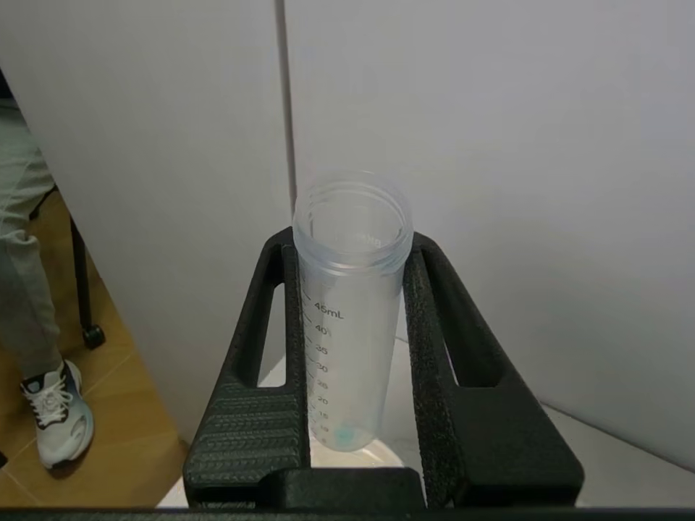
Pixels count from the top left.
[request] What depth would a depth sensor at the camera report for point 642,263?
A. 1.134 m
B. 0.410 m
C. 0.682 m
D. 0.247 m
[reply] D.
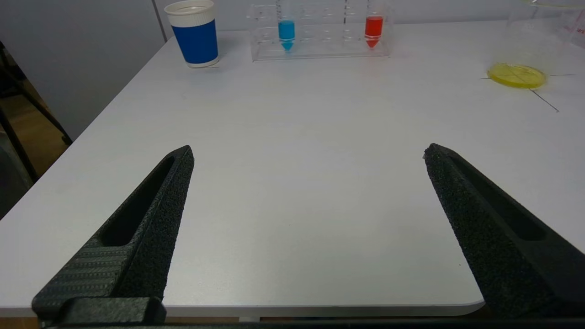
[request] What depth would a depth sensor at the camera report for point 523,20?
A. 0.382 m
B. 0.069 m
C. 0.216 m
D. 0.122 m
[reply] A.
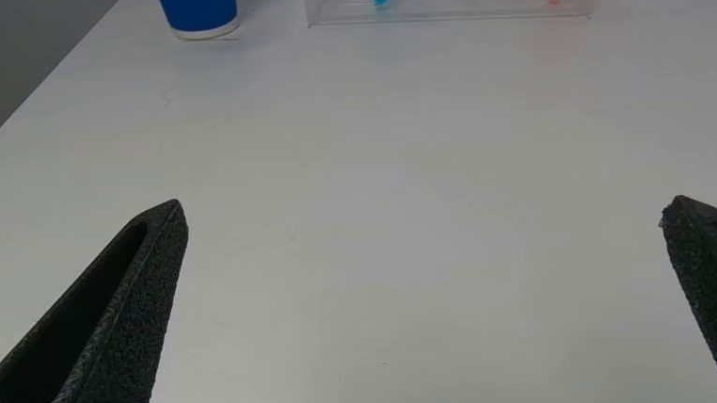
[request] What depth would a depth sensor at the camera report for point 616,293?
A. 0.399 m
B. 0.272 m
[reply] B.
